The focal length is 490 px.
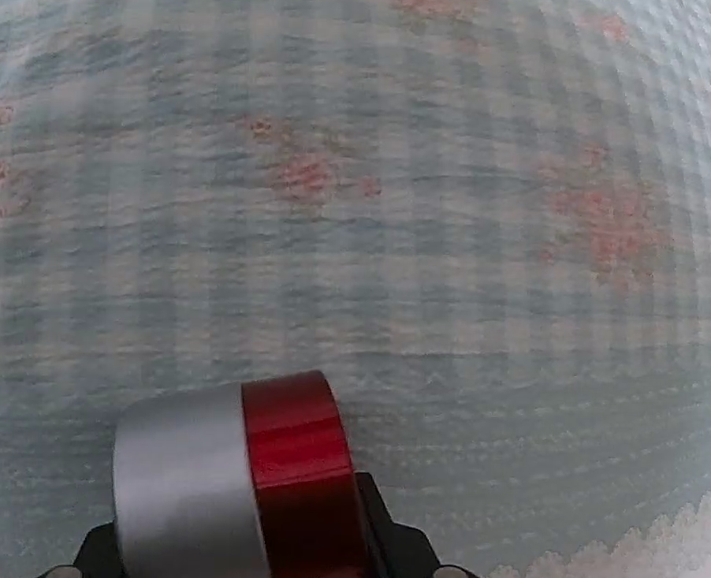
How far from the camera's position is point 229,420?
8.7cm

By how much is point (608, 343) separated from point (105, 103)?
0.538 feet

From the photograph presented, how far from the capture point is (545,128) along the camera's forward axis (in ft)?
0.472

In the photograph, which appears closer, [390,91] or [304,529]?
[304,529]

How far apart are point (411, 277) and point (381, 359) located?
2.2 centimetres

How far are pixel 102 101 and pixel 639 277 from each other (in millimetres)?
176

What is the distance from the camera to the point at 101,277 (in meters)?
0.103

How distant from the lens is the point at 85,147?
10.5 cm

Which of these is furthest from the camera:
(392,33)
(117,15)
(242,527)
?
(392,33)

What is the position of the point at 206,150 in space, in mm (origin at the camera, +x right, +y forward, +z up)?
(-36, 114, 35)

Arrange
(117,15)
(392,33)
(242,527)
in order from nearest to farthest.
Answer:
(242,527) → (117,15) → (392,33)

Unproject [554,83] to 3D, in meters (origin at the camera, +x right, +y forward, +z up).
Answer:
(0.071, 0.148, 0.072)

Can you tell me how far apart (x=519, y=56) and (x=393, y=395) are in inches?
4.66

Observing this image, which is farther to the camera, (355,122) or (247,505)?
(355,122)

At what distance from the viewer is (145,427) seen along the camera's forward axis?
84 mm

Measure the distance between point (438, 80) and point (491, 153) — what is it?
1.02 inches

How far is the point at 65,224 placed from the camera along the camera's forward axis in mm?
102

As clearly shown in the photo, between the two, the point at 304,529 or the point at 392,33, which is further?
the point at 392,33

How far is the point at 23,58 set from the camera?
0.333 ft

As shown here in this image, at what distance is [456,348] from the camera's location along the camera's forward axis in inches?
5.02

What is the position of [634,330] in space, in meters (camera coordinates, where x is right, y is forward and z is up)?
(0.098, 0.149, -0.010)

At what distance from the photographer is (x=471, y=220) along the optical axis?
0.132m

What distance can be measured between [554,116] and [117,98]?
132 mm
